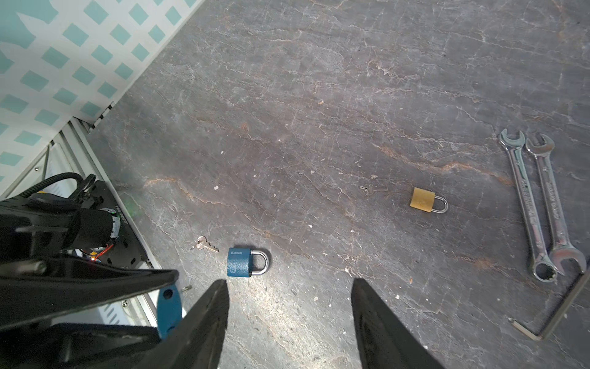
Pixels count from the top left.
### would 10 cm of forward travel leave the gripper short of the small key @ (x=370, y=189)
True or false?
true

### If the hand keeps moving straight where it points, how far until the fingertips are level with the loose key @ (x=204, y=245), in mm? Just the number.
190

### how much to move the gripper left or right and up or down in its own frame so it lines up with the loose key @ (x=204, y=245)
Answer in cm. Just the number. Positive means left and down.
13.5, 15.5

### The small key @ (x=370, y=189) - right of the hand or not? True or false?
true

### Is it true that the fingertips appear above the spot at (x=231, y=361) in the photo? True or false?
true

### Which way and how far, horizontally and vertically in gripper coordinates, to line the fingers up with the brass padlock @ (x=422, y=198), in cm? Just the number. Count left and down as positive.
-17.1, 5.4

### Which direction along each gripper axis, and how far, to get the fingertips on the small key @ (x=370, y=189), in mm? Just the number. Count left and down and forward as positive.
-116, 58, 189

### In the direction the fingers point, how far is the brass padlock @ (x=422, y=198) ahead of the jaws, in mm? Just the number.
160

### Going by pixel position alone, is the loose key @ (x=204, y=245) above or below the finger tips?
above

